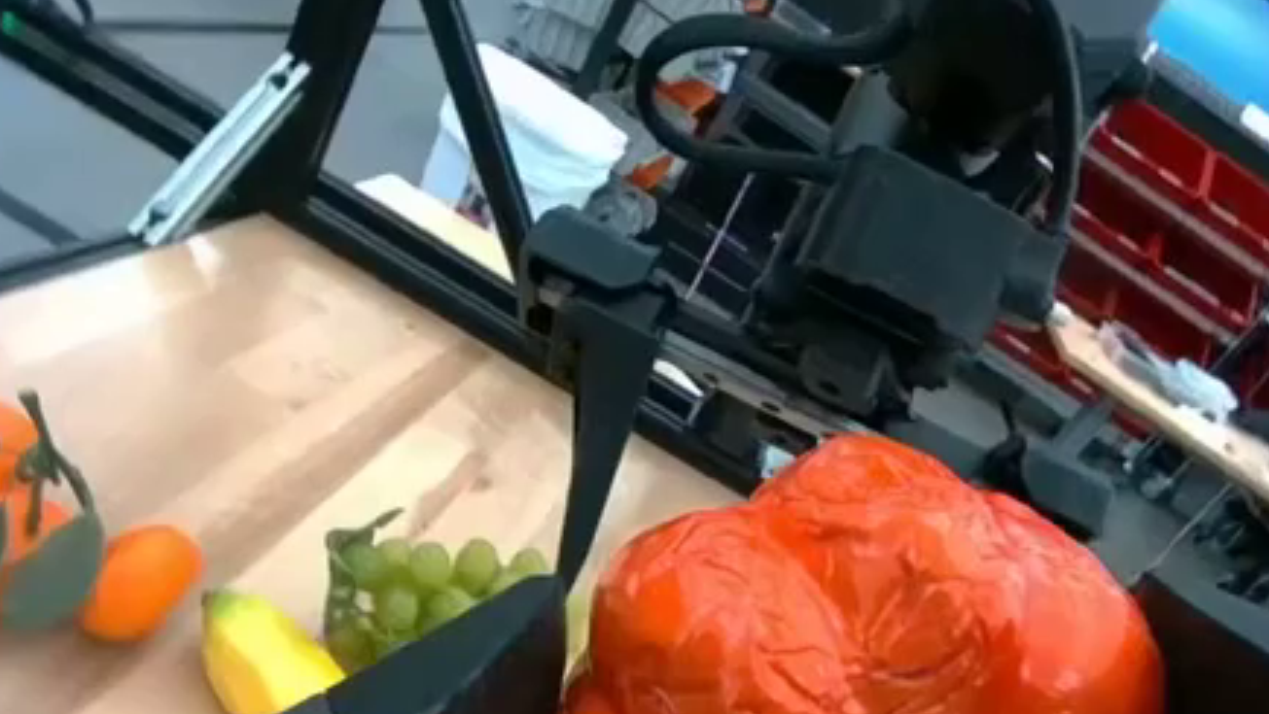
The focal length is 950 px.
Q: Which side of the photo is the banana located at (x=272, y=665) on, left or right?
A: left
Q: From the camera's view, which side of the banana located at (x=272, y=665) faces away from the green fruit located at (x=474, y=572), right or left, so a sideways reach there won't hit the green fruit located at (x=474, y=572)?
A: left
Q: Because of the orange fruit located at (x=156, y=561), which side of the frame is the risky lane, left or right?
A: left
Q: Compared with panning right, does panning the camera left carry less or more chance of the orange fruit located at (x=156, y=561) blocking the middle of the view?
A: more
